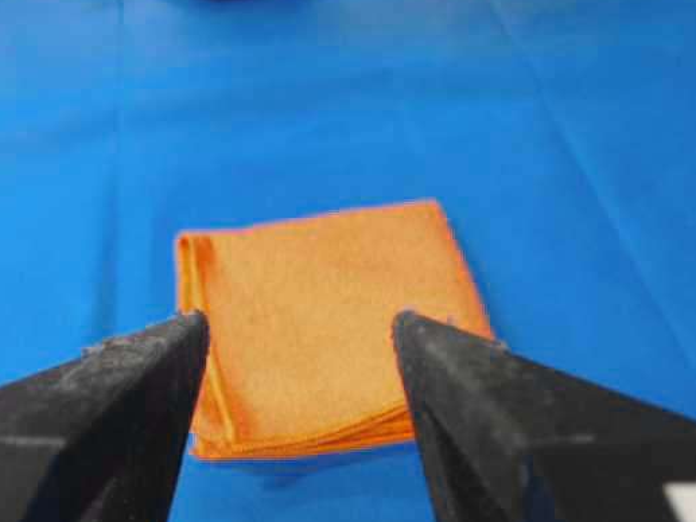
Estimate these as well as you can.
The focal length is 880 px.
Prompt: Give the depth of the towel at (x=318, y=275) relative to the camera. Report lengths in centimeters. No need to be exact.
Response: 45

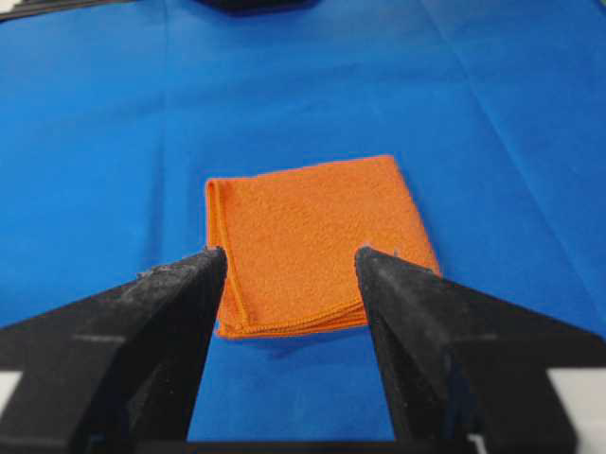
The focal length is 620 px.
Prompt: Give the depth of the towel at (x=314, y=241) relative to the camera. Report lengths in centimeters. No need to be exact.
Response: 42

